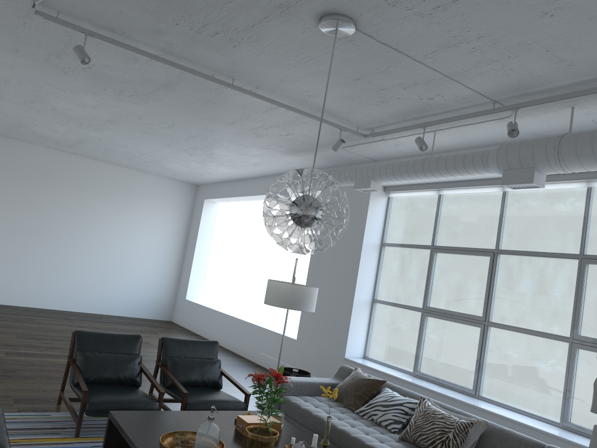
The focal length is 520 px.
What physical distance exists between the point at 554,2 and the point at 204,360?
14.1ft

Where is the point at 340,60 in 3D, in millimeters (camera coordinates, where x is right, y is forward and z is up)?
(322, 3992, 1263)

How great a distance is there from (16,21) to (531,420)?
18.7 feet

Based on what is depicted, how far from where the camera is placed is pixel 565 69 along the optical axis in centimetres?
352

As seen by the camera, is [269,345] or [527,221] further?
[527,221]

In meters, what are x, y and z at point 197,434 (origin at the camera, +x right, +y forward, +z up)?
(-0.59, 3.03, -1.23)

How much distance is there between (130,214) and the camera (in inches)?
451

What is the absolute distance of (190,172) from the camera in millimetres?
10603

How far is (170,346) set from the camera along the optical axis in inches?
207

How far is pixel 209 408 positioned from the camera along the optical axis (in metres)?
4.58

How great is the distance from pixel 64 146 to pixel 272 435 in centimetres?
864

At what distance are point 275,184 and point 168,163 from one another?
22.9ft

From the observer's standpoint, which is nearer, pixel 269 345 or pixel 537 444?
pixel 537 444

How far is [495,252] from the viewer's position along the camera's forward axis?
218 inches

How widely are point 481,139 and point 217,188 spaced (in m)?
6.99

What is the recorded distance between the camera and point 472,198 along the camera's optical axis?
58.7 feet

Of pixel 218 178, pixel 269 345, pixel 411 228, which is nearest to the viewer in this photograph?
pixel 269 345

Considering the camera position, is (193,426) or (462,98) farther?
(462,98)

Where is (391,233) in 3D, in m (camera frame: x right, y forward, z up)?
(2.82, 15.68, -0.27)

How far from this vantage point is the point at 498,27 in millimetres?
3146

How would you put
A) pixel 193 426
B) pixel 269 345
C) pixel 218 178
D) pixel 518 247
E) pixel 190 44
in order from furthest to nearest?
pixel 518 247
pixel 218 178
pixel 269 345
pixel 190 44
pixel 193 426

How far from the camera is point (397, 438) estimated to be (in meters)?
4.10

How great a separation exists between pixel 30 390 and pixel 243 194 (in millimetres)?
5783
